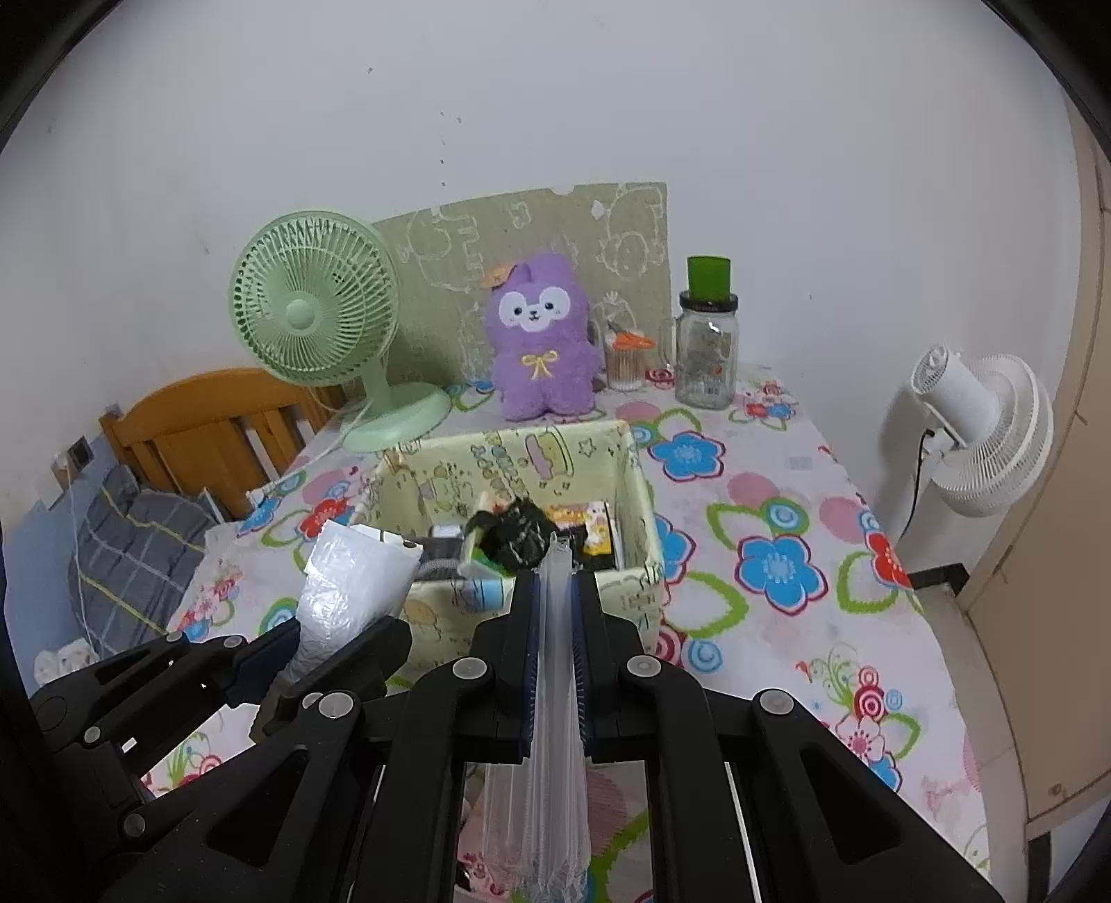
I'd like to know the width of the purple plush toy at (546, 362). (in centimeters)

approximately 12.3 centimeters

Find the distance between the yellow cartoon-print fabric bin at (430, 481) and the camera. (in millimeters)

approximately 350 millimeters

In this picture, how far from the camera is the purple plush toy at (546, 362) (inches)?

approximately 19.8 inches

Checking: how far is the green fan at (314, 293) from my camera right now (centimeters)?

approximately 36.7 centimeters

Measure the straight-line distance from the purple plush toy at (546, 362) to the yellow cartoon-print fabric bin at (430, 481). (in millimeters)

approximately 228 millimeters

